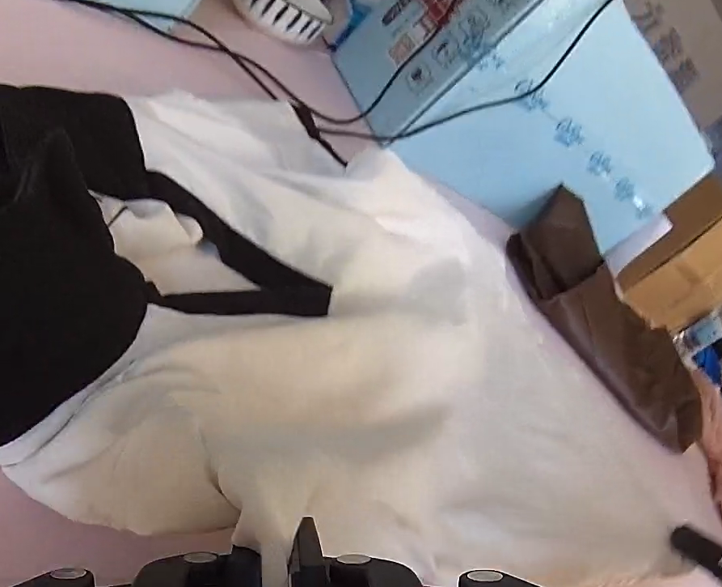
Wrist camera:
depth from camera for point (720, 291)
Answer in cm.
120.7 cm
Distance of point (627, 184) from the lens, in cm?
75.5 cm
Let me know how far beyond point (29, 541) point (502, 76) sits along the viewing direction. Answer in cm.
39.3 cm
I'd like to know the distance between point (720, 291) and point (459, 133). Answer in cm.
94.9 cm
